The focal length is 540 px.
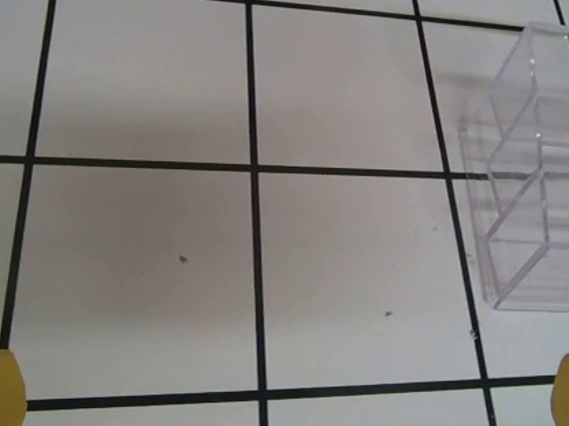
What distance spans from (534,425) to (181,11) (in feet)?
0.85

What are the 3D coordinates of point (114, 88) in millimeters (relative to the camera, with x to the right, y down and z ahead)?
(-81, -60, 254)

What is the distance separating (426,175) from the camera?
0.27 m

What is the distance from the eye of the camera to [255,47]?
27.9cm

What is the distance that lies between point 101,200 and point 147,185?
2.0 centimetres

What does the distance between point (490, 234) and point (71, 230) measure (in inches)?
7.56

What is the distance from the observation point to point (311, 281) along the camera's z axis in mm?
242

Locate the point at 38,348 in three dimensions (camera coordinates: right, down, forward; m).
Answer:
(-0.095, 0.052, 0.210)

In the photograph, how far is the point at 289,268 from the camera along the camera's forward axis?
24.2 centimetres

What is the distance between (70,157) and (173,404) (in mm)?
115

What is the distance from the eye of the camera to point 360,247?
0.828 ft

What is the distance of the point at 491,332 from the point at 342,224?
0.276ft

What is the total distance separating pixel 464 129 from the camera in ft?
0.94

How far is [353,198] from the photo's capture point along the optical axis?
260 mm

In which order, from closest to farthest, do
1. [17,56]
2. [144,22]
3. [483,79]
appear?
1. [17,56]
2. [144,22]
3. [483,79]

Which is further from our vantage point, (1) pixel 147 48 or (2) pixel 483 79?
(2) pixel 483 79

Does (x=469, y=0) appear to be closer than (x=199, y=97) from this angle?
No

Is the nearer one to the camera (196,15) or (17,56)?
(17,56)

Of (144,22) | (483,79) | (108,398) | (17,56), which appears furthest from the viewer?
(483,79)

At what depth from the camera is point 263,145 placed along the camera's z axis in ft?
0.85

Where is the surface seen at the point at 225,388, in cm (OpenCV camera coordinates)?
(-2.4, 7.0, 22.0)

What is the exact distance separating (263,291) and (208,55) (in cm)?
12.3

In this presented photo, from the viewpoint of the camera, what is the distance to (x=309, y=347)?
0.23 meters
